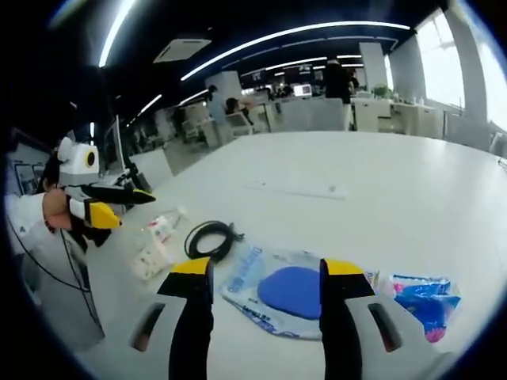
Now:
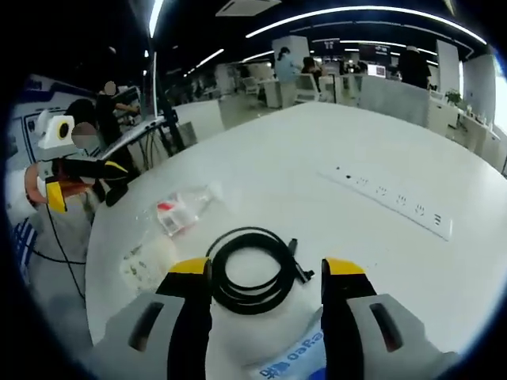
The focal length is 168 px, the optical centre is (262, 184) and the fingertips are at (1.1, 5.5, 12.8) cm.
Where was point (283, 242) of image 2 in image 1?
[235, 234]
